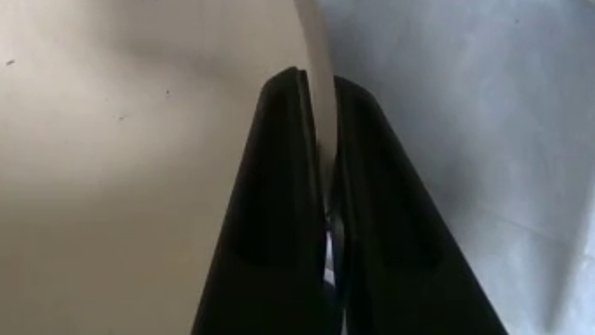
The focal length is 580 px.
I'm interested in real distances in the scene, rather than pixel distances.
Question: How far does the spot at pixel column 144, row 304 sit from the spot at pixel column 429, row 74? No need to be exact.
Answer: About 22 inches, straight-line.

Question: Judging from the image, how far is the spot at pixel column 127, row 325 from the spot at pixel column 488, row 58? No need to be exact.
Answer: I get 23 inches.

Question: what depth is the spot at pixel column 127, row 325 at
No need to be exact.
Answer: It's roughly 6 inches from the lens.

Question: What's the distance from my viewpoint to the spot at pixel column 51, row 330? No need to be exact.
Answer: About 6 inches.

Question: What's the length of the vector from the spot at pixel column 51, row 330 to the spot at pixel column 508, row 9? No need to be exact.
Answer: Approximately 23 inches.

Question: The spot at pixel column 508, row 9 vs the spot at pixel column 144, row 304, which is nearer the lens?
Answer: Pretty sure it's the spot at pixel column 144, row 304.

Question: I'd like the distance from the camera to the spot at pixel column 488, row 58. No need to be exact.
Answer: About 26 inches from the camera.

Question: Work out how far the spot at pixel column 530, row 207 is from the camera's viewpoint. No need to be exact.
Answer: Close to 27 inches.

